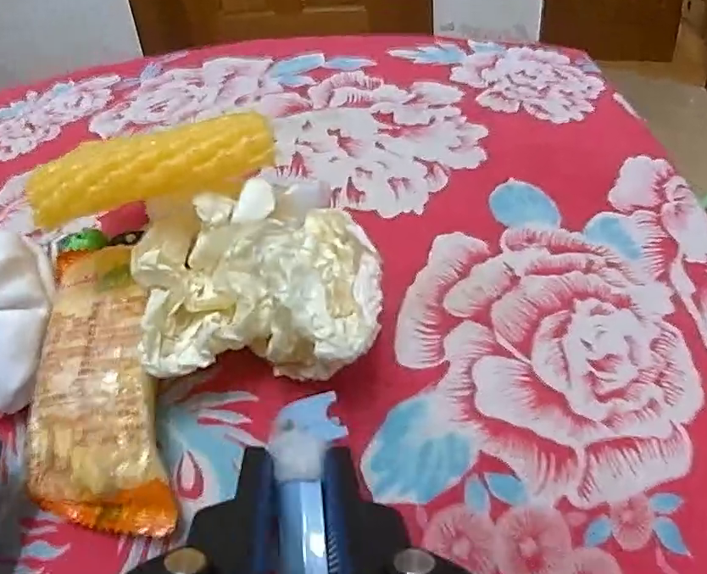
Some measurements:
**Question:** How far away does the point at (329, 498) sit from the point where this was shot? I need it in cm. Tell me briefly.
**Answer:** The depth of the point at (329, 498) is 10 cm.

**Question:** Looking at this photo, is the point at (656, 292) or the point at (687, 374) farther from where the picture was taken? Answer in a sentence.
**Answer:** Seen from the camera, of the point at (656, 292) and the point at (687, 374) the further one is the point at (656, 292).

**Question:** need distance the point at (529, 370) to the point at (85, 179)
I need it in cm. Answer in a sentence.
**Answer:** The distance separating the point at (529, 370) and the point at (85, 179) is roughly 15 cm.

